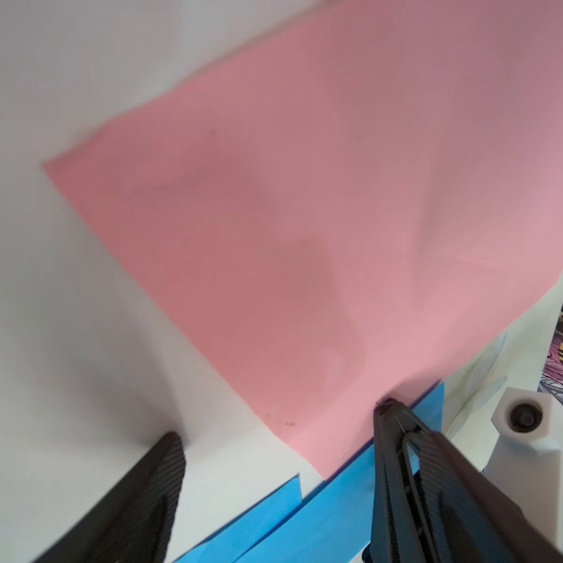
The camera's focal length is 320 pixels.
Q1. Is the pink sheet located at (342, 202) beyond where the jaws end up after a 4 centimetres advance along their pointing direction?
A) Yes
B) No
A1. B

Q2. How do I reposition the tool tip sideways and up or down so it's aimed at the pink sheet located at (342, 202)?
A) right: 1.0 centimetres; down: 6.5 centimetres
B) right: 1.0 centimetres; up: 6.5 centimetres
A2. B

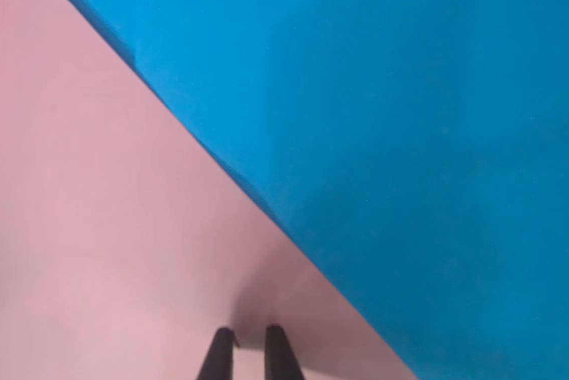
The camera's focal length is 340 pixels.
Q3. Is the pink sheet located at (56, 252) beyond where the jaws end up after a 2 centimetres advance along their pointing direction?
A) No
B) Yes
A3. B

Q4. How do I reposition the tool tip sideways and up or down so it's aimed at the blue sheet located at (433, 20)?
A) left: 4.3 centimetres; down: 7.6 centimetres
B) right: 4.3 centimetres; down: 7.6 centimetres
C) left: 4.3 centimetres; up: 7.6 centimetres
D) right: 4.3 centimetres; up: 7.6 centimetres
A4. D

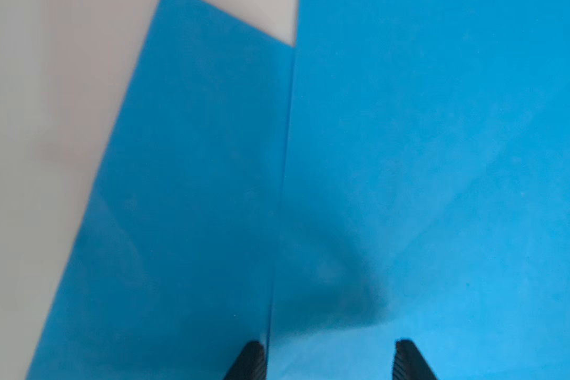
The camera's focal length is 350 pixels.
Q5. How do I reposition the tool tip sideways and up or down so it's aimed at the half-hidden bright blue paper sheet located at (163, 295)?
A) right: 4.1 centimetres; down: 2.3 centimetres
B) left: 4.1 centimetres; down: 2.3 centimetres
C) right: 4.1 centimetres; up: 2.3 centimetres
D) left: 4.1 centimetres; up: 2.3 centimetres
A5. D

